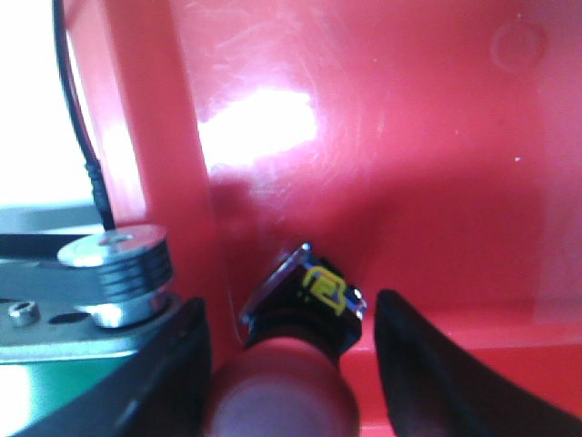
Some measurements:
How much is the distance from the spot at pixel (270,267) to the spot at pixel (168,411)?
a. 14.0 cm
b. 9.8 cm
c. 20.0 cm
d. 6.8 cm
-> b. 9.8 cm
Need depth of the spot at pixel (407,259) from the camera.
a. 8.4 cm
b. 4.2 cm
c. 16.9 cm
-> c. 16.9 cm
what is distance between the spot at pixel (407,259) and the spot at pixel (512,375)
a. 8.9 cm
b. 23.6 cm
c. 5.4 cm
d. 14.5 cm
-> c. 5.4 cm
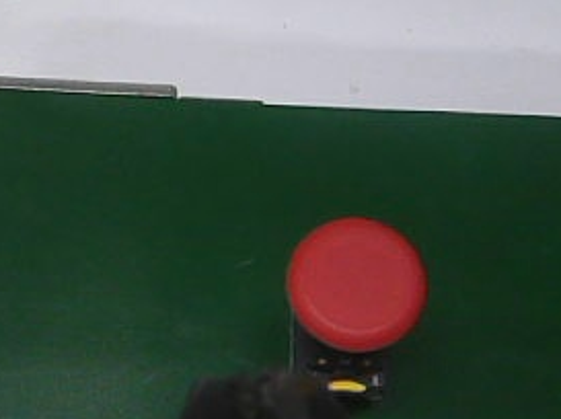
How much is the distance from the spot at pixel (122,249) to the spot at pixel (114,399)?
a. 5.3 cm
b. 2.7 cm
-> a. 5.3 cm
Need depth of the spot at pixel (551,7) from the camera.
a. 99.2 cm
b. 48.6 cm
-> b. 48.6 cm
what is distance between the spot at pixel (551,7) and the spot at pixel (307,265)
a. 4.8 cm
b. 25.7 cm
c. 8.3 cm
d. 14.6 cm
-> b. 25.7 cm
